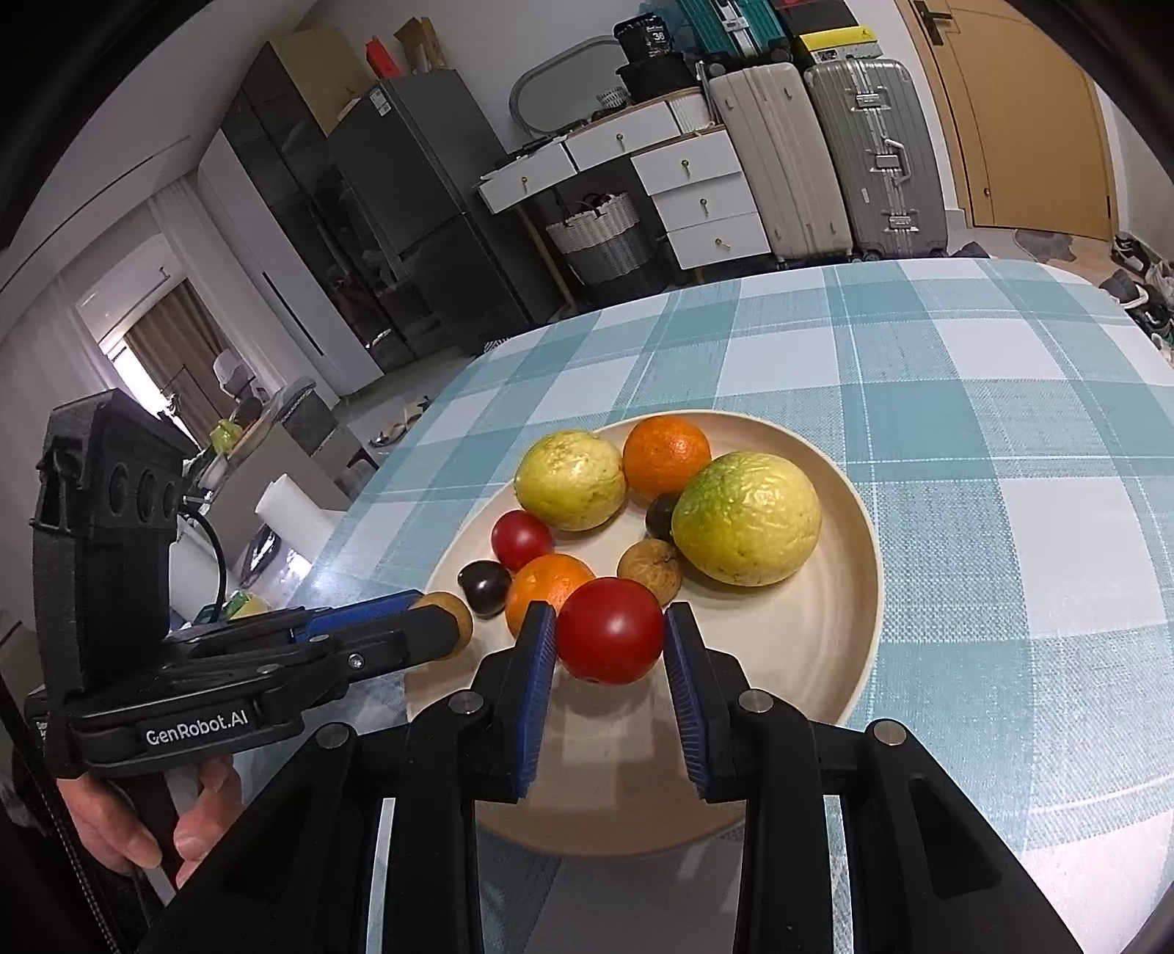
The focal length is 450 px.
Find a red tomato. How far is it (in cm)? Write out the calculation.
Pixel: (609, 634)
Edges: (609, 577), (609, 684)
Apparent size = 684 − 577 = 107 px
Actual size ≈ 3.0 cm
Depth = focal length × actual size ÷ apparent size = 450 × 3.0 ÷ 107 = 12.6 cm
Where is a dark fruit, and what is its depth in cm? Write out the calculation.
Pixel: (483, 581)
Edges: (476, 561), (499, 613)
Apparent size = √((499 − 476)² + (613 − 561)²) = 57 px
Actual size ≈ 2.7 cm
Depth = focal length × actual size ÷ apparent size = 450 × 2.7 ÷ 57 = 21.3 cm
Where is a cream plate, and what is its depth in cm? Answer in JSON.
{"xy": [613, 789], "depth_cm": 13.3}
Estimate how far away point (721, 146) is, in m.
1.070
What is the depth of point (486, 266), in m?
1.696
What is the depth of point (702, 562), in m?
0.154
